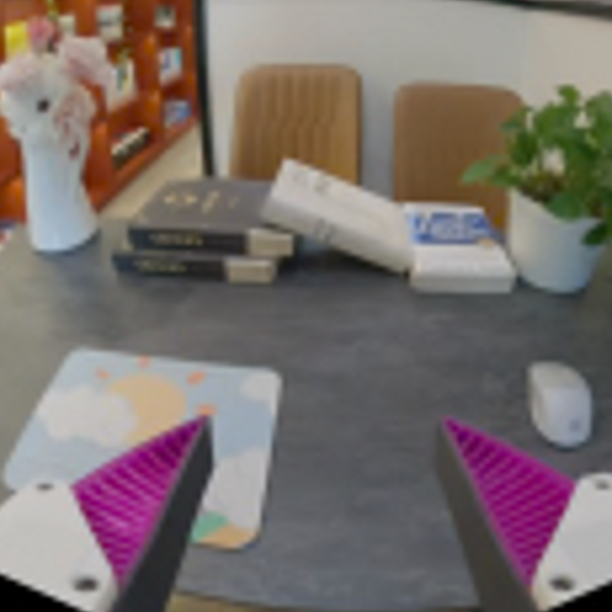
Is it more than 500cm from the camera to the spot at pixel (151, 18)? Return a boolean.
False
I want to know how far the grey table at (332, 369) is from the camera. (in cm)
Around 49.2cm
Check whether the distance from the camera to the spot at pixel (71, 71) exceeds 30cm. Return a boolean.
True
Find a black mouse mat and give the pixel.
Not in this picture
